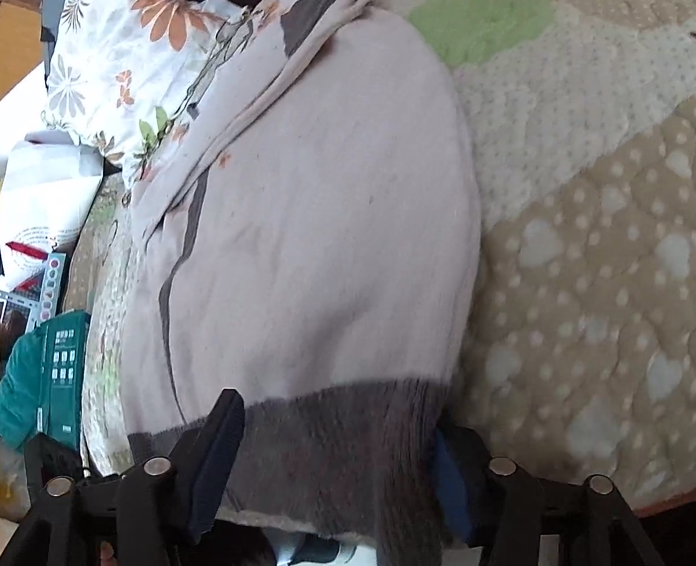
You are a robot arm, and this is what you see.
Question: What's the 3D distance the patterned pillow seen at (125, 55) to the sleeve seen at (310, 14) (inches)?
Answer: approx 18 in

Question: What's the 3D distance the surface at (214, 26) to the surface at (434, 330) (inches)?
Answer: approx 24 in

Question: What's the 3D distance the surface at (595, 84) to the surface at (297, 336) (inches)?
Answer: approx 6 in

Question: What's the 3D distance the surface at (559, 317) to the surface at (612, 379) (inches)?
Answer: approx 1 in

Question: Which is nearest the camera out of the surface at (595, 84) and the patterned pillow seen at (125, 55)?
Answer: It's the surface at (595, 84).

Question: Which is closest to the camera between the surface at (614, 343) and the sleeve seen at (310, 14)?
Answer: The surface at (614, 343) is nearer the lens.

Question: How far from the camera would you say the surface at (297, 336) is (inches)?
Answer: The depth is 6 in.

